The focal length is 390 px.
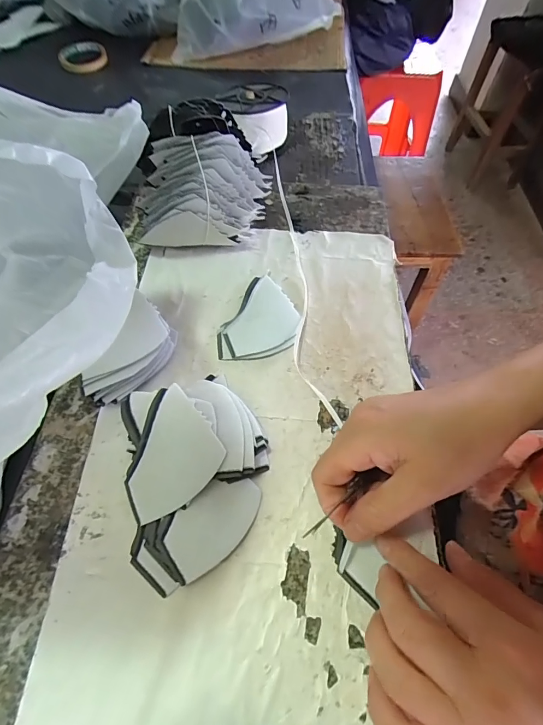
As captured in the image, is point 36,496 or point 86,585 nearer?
point 86,585

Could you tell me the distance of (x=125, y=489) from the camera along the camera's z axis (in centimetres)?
27.4

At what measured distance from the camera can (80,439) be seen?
298mm

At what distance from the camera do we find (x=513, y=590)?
0.221m

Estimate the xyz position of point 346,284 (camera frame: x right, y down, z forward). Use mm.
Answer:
(75, -79, 391)

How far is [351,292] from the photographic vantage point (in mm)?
385

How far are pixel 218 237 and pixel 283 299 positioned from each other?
0.307ft

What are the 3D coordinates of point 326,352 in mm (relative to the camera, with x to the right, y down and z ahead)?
(49, -9, 346)

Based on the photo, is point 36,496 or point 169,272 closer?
point 36,496

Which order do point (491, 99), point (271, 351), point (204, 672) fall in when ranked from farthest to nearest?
point (491, 99)
point (271, 351)
point (204, 672)

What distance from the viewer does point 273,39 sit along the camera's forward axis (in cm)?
72.4

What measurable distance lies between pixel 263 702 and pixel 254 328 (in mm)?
257

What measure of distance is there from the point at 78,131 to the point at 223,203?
0.498ft

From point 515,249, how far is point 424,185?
88.7 centimetres

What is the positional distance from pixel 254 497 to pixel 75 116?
15.24 inches

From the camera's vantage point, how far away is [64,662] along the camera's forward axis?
22.6cm

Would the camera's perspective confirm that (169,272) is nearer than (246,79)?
Yes

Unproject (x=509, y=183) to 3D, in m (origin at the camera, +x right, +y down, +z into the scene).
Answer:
(1.114, -0.835, 1.822)

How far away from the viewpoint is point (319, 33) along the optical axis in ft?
2.483

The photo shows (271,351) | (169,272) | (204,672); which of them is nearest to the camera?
(204,672)

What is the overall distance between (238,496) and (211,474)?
0.026 m

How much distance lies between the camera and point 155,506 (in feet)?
0.863

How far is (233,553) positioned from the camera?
256 mm
